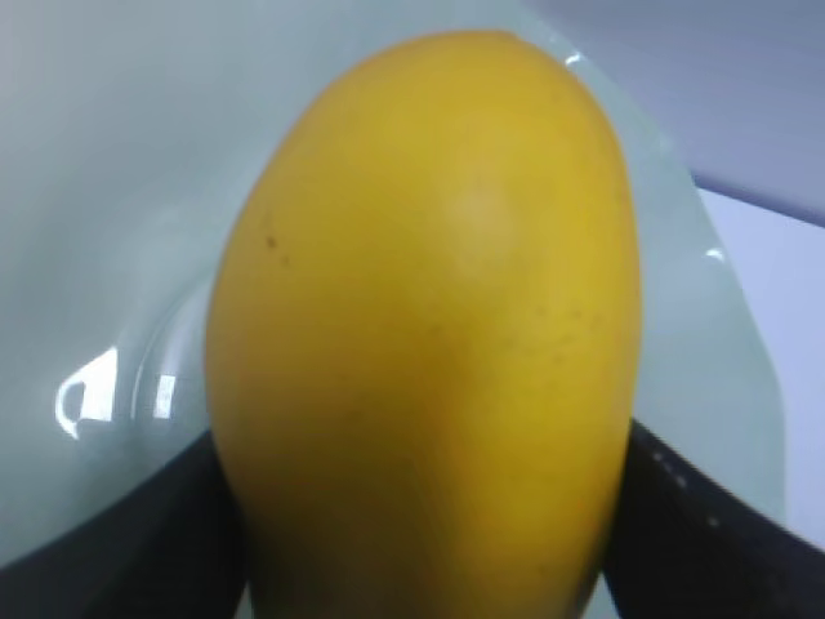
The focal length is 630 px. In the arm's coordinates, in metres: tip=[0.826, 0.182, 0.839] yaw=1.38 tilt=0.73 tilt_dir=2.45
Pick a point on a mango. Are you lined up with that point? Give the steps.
Mango: pixel (426, 335)
Going straight down, the gripper lands at: (424, 452)
Error right in the picture ≈ -0.022 m
Error up in the picture ≈ 0.013 m
Picture right, in the arm's axes = (cos(yaw), sin(yaw)) = (cos(1.38), sin(1.38)) = (0.190, 0.982)
Picture up, in the arm's axes = (-sin(yaw), cos(yaw)) = (-0.982, 0.190)
Move = error right × picture right + error up × picture up = -0.022 × (0.190, 0.982) + 0.013 × (-0.982, 0.190) = (-0.017, -0.019) m
Target = tip + move = (0.826, 0.182) + (-0.017, -0.019) = (0.809, 0.163) m
Length of the move = √((-0.017)² + (-0.019)²) = 0.025 m
Lined up (within 0.02 m)? 0.025 ≥ 0.02, so no
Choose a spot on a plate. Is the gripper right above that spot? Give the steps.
Plate: pixel (103, 192)
Going straight down, the gripper lands at: (424, 452)
Error right in the picture ≈ -0.064 m
Error up in the picture ≈ 0.062 m
Picture right, in the arm's axes = (cos(yaw), sin(yaw)) = (cos(1.38), sin(1.38)) = (0.190, 0.982)
Picture up, in the arm's axes = (-sin(yaw), cos(yaw)) = (-0.982, 0.190)
Move = error right × picture right + error up × picture up = -0.064 × (0.190, 0.982) + 0.062 × (-0.982, 0.190) = (-0.073, -0.051) m
Target = tip + move = (0.826, 0.182) + (-0.073, -0.051) = (0.753, 0.131) m
Length of the move = √((-0.073)² + (-0.051)²) = 0.089 m
Lined up (within 0.02 m)? 0.089 ≥ 0.02, so no
